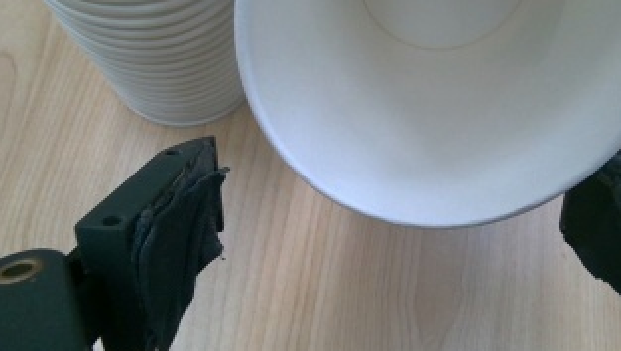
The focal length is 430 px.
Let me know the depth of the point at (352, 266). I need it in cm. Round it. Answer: Looks like 20 cm.
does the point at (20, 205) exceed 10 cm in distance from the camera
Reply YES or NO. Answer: YES
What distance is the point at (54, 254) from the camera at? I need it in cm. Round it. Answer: It's about 7 cm away.
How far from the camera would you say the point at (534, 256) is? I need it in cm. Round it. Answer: I'd say 20 cm.
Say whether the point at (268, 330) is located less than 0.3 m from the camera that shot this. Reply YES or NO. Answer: YES
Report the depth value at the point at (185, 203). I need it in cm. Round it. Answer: I'd say 8 cm.
